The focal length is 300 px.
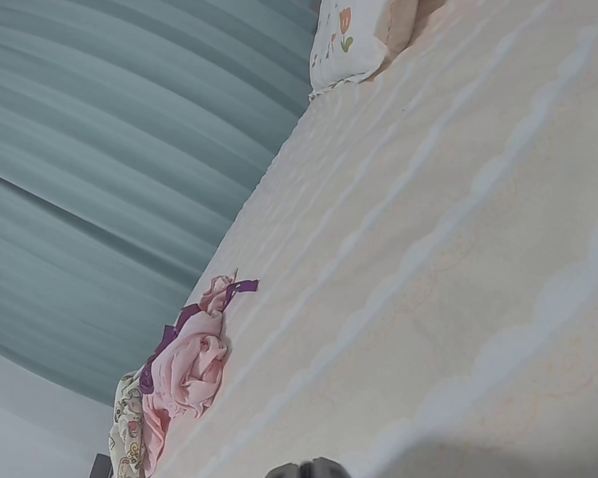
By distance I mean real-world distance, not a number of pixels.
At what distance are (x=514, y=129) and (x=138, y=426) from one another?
2.183ft

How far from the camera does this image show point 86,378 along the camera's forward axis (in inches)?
77.97

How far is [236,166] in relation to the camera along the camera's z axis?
147.6 centimetres

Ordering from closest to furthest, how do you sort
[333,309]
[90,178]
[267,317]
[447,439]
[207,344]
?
[447,439]
[333,309]
[267,317]
[207,344]
[90,178]

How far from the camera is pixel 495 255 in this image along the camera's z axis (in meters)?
0.113

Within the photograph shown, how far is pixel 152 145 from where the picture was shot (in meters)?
1.385

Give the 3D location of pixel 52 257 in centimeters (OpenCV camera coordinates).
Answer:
(-153.1, 3.7, 154.4)

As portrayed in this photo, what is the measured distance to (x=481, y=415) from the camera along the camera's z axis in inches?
3.09

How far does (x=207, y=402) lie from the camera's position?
316 millimetres

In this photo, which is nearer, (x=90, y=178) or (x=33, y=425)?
(x=90, y=178)

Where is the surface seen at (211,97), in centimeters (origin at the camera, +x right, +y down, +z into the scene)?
(-39.7, -66.9, 133.5)

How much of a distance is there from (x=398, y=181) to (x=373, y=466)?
188 millimetres

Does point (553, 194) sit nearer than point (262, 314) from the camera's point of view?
Yes

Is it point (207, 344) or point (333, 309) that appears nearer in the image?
point (333, 309)

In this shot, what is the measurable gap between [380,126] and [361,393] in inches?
10.85

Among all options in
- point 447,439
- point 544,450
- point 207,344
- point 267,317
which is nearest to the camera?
point 544,450

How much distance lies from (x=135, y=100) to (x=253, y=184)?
0.707 m

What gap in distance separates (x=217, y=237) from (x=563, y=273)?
5.317ft

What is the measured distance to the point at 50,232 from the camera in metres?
1.480

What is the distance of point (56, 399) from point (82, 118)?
2295mm

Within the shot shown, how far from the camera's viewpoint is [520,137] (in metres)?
0.134

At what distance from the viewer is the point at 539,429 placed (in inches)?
2.37

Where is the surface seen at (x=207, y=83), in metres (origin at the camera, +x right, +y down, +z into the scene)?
(-0.410, -0.725, 1.308)
